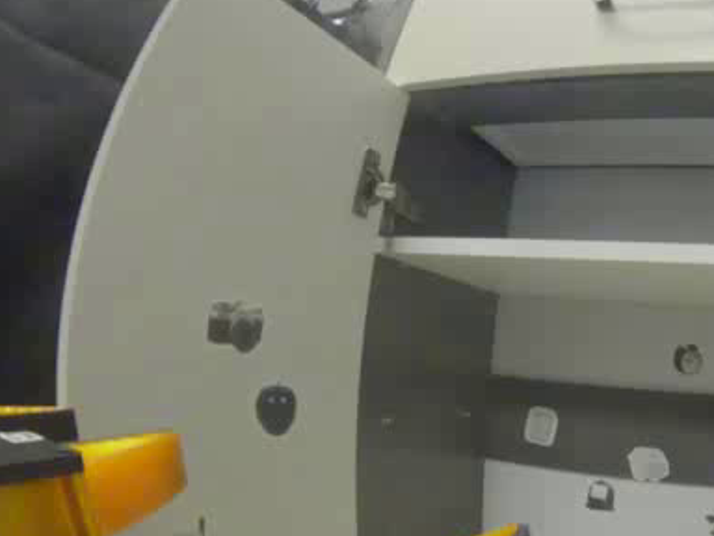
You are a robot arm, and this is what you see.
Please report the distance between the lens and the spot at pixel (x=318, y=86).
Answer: 43.5 cm.
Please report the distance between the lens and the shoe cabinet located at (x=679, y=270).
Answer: 37.9 cm.
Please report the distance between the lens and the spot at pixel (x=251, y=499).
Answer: 39.6 cm.
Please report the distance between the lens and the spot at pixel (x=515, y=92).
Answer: 46.7 cm.
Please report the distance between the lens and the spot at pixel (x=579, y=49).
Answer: 41.5 cm.
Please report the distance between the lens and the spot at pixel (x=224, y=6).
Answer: 35.2 cm.
